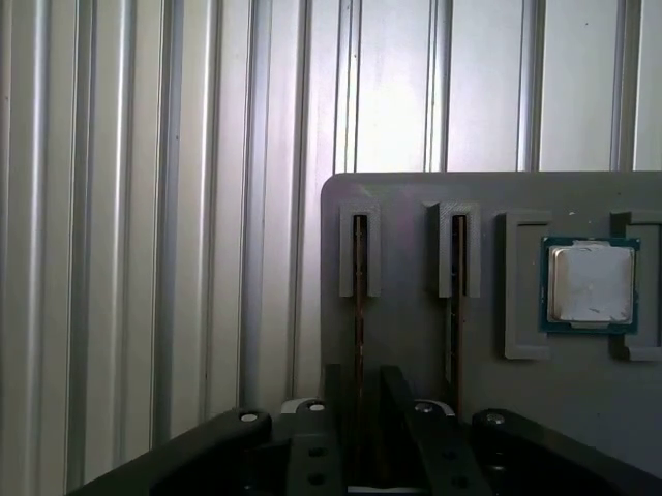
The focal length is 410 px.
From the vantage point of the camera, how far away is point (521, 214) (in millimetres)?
158

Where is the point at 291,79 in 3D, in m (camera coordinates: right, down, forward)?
(-0.018, -0.076, 0.177)

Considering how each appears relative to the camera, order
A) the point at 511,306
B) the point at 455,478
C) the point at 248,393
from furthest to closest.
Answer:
1. the point at 248,393
2. the point at 511,306
3. the point at 455,478

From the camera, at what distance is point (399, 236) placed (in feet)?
0.55

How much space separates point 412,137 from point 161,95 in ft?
0.37

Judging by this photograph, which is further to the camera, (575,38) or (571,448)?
(575,38)

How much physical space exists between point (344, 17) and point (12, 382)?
22.2 cm

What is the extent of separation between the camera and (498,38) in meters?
0.17

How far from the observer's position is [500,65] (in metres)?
0.17

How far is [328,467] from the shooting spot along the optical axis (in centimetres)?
8.4

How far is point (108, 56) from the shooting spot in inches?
7.16

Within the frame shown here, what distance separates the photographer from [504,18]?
172mm

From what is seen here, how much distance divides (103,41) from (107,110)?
31 mm

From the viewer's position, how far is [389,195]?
169 mm

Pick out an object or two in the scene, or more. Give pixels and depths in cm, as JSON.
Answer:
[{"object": "tray", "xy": [409, 310], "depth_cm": 16.9}, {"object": "ram", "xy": [360, 299], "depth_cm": 16.3}]

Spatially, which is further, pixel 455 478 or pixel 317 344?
pixel 317 344

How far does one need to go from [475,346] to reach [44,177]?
0.667 feet

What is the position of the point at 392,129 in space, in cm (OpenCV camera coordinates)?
(2.6, -5.3, 17.5)
